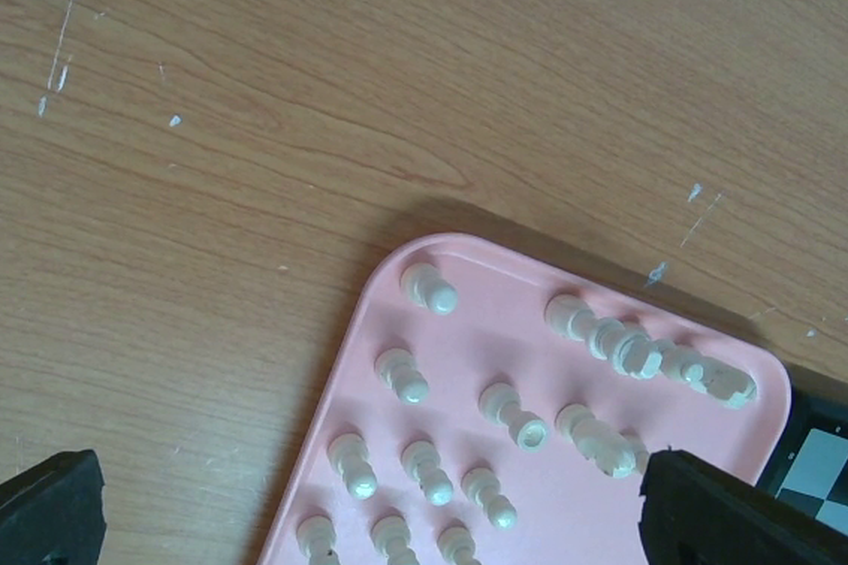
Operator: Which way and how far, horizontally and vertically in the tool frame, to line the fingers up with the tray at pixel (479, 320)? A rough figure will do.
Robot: You'd move 4 cm right and 4 cm down.
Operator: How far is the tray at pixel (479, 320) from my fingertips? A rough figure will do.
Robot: The tray at pixel (479, 320) is 15 cm away.
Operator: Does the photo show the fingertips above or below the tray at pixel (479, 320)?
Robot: The fingertips appear below the tray at pixel (479, 320) in the photo.
